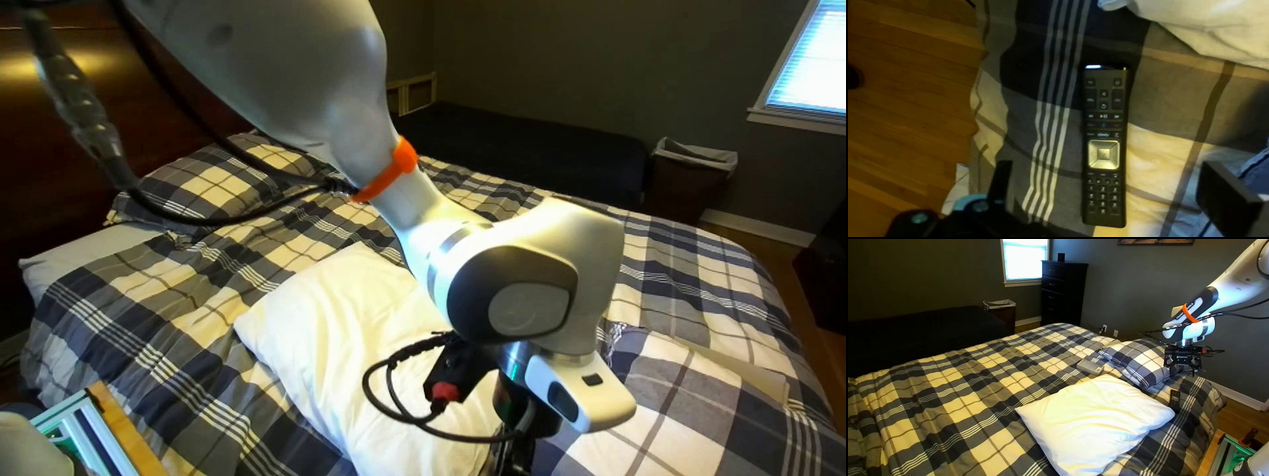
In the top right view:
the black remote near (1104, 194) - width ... 41 millimeters.
